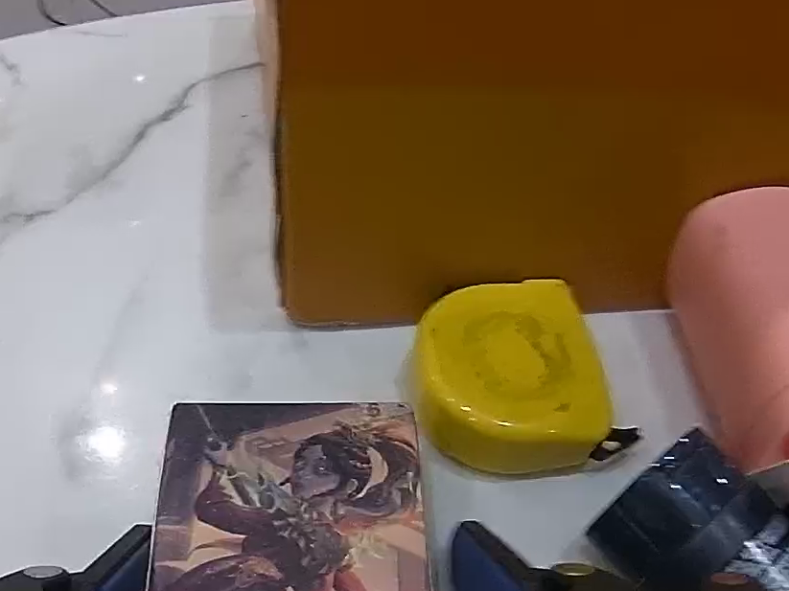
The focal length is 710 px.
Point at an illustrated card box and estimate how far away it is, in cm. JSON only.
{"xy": [288, 584], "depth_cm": 12.6}
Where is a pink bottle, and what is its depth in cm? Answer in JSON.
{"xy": [788, 347], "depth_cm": 14.7}
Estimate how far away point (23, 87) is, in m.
0.299
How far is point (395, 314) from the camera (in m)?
0.198
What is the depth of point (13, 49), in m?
0.327
